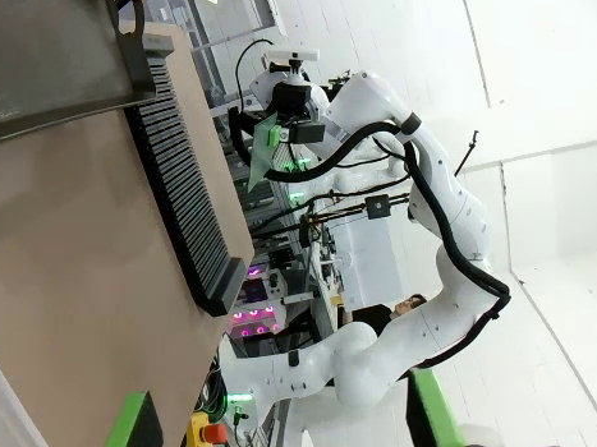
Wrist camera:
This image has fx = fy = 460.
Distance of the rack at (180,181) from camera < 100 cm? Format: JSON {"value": true}
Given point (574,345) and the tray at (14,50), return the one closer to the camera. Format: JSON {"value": "tray at (14,50)"}
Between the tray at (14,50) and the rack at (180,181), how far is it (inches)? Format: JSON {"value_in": 15.4}
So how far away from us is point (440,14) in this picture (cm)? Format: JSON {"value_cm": 388.2}
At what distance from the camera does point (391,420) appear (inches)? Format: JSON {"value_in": 137.9}
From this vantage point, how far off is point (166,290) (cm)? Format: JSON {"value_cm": 65.5}
